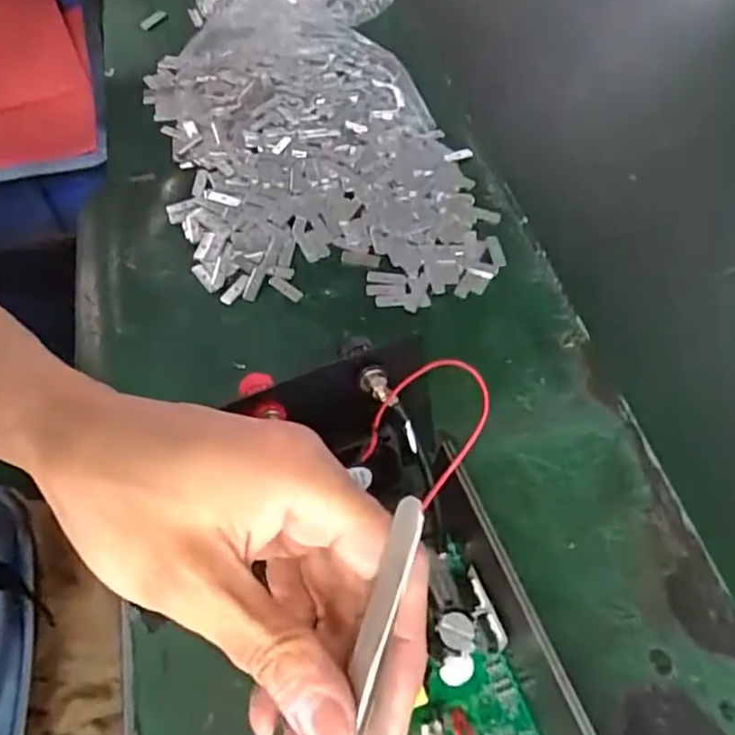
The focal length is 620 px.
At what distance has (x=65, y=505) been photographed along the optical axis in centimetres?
18.1

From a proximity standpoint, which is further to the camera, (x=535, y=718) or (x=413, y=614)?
(x=535, y=718)

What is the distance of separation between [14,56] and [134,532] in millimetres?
861

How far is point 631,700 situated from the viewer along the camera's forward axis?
29.1 centimetres

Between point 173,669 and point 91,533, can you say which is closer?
point 91,533

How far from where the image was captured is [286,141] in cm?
44.6

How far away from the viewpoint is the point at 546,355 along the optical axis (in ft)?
1.234

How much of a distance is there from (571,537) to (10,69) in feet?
2.922

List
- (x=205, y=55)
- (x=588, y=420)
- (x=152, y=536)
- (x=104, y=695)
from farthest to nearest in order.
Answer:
(x=205, y=55) → (x=104, y=695) → (x=588, y=420) → (x=152, y=536)

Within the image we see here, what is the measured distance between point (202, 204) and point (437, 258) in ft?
0.548

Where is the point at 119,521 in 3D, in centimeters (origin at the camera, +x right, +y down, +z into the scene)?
(-7.2, 4.4, 17.8)

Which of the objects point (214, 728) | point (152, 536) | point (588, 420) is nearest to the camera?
point (152, 536)

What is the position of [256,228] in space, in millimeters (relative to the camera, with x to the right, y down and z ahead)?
(-76, -96, 413)

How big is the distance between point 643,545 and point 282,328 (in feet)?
0.743

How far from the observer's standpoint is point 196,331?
1.293 feet

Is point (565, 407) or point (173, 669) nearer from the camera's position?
point (173, 669)

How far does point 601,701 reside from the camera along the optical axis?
0.956 ft

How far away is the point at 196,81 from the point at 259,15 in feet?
0.243

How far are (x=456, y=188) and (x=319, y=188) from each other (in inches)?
3.84

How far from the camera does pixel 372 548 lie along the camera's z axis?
0.183 meters

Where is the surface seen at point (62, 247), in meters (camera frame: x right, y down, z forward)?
(-0.356, -0.141, 0.690)

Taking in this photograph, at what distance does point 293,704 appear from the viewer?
0.177 metres

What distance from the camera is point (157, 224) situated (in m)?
0.414
